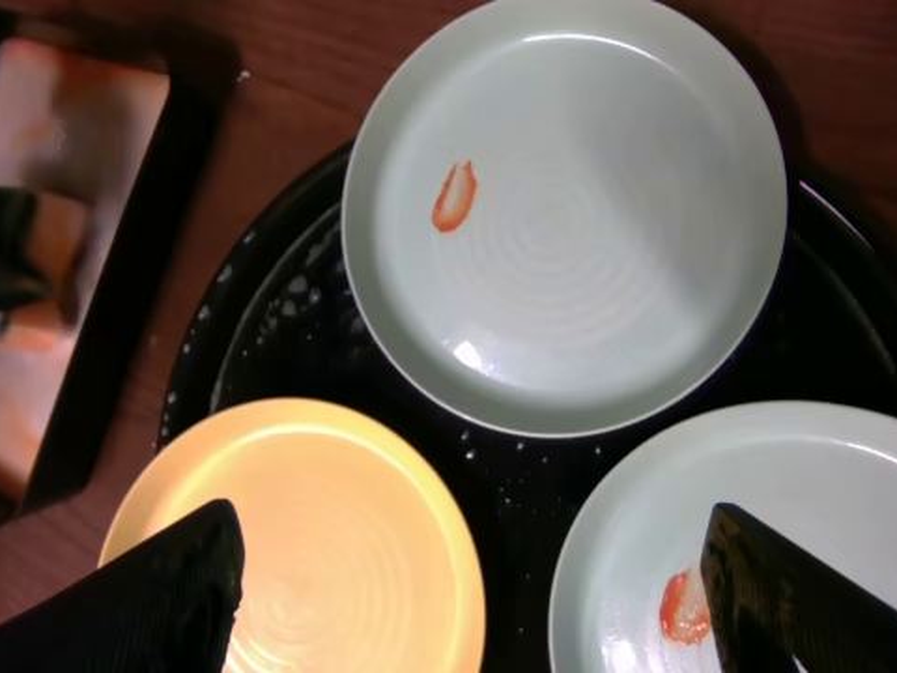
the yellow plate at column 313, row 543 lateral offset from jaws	left: 7.4 centimetres
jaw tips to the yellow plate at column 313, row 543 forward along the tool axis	15.0 centimetres
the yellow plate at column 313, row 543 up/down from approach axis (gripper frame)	down: 14.0 centimetres
